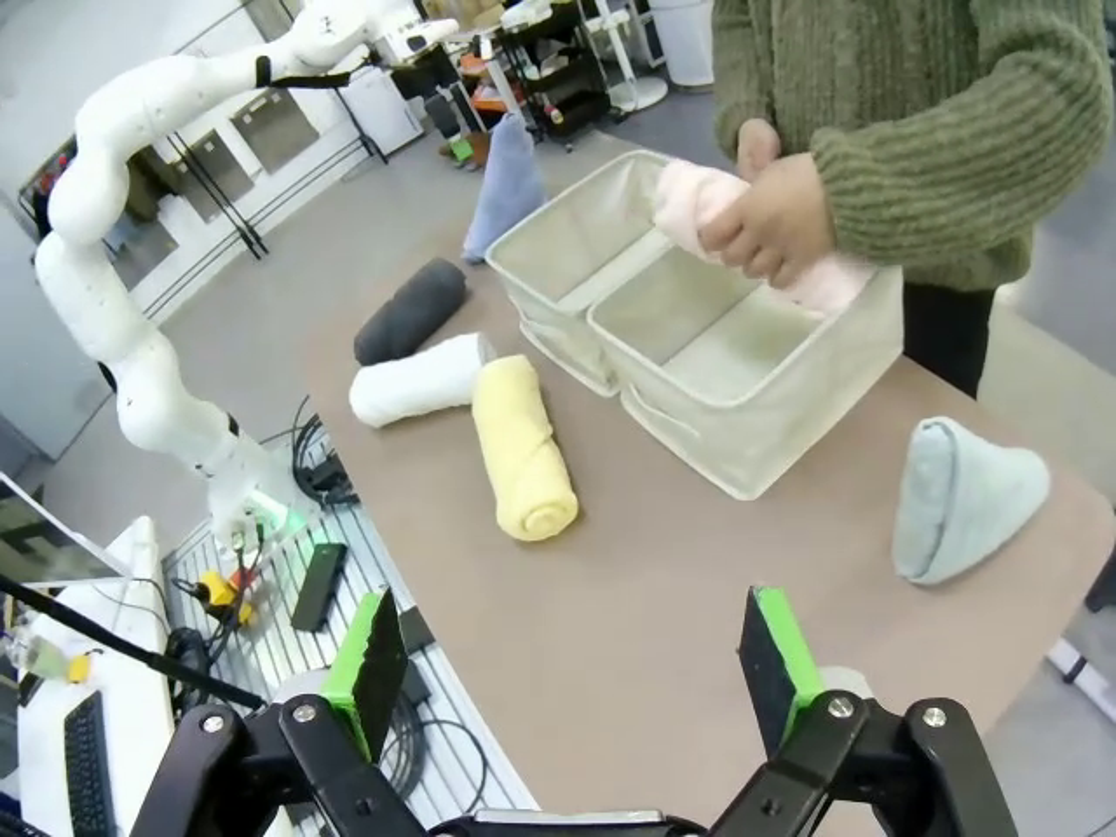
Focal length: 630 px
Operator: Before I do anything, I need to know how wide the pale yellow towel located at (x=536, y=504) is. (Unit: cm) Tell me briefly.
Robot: The breadth of the pale yellow towel located at (x=536, y=504) is about 7.6 cm.
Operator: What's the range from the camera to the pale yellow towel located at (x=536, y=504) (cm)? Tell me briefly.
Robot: Measured from the camera, the pale yellow towel located at (x=536, y=504) is 62.6 cm away.
